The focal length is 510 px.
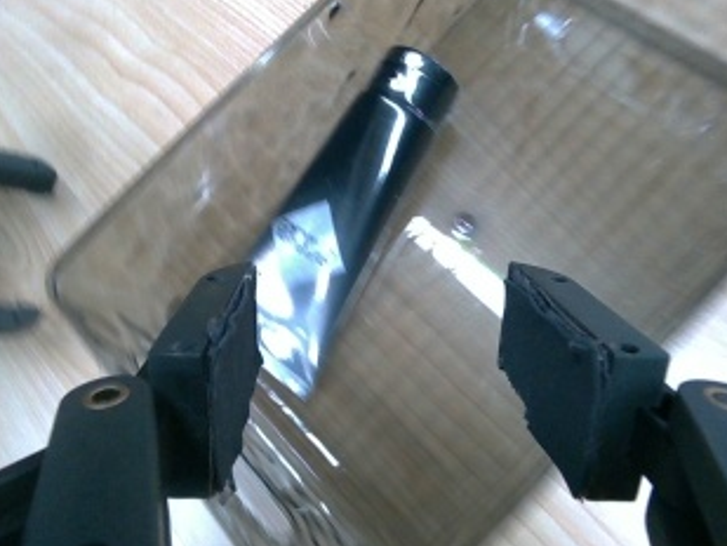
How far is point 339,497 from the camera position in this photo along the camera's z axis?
0.209m

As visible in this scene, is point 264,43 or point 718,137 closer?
point 718,137

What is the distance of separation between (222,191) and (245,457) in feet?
0.393

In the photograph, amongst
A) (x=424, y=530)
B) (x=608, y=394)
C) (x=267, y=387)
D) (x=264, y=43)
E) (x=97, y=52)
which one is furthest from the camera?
(x=97, y=52)

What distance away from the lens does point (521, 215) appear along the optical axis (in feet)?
0.740

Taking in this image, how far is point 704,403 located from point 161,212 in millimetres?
211

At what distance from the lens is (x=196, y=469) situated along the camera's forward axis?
0.233 ft

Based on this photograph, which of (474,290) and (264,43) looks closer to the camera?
(474,290)

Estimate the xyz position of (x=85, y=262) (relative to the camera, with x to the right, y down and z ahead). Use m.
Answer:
(-0.125, -0.005, 0.222)

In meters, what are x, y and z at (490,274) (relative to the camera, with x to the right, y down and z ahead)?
(0.054, 0.000, 0.221)

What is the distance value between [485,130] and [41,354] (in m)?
0.245

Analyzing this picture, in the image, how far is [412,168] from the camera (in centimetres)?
21.9

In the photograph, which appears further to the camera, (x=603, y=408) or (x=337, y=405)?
(x=337, y=405)

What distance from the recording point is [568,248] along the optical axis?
0.219 m

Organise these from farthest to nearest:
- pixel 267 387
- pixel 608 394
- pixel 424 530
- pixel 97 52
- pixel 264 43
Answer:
1. pixel 97 52
2. pixel 264 43
3. pixel 267 387
4. pixel 424 530
5. pixel 608 394

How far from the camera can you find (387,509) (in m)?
0.205

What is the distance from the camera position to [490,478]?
0.662 ft

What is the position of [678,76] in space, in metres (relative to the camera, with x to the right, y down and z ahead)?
(0.137, -0.086, 0.228)

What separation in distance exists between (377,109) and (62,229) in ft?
0.596

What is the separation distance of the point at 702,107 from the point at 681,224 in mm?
54

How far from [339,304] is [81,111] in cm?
19.7

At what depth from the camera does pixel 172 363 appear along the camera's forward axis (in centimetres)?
6.8

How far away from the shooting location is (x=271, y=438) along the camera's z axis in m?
0.219
